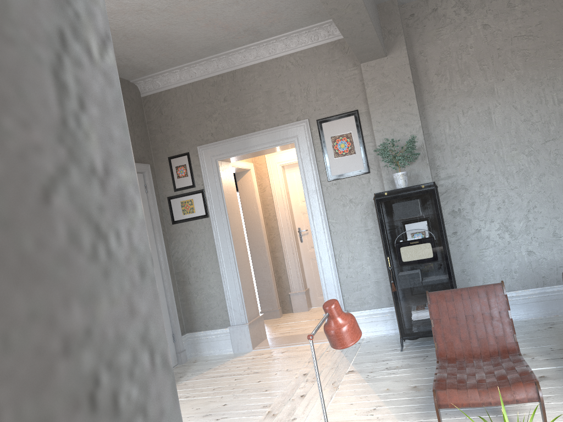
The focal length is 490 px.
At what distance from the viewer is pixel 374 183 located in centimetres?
508

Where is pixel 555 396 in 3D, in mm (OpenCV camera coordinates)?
(1545, 1137, 2974)

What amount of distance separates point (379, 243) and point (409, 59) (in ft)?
6.22

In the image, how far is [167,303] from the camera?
5.50 meters

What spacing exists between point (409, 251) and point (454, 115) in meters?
1.49

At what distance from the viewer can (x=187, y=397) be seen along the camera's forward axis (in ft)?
14.1

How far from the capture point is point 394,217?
4.42m

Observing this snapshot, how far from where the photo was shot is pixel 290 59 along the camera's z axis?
208 inches

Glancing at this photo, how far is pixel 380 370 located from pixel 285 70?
3222 millimetres

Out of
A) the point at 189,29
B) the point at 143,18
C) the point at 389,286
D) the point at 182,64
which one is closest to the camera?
the point at 143,18

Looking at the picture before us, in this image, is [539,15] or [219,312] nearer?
[539,15]

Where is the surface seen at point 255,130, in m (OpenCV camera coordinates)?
(-0.52, -0.90, 5.42)

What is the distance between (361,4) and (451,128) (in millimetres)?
1877

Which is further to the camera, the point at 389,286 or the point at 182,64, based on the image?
the point at 182,64

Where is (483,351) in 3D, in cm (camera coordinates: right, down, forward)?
(113, 88, 305)

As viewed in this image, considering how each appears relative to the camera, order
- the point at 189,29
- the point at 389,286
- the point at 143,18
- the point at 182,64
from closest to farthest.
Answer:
the point at 143,18 < the point at 189,29 < the point at 389,286 < the point at 182,64

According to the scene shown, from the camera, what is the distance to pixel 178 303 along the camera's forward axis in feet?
18.8

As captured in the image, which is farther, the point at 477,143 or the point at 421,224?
the point at 477,143

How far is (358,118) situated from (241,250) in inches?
80.4

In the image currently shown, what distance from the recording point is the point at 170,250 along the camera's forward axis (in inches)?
227

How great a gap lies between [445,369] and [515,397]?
57cm

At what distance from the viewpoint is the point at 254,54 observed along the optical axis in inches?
211

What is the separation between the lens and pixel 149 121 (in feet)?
19.0
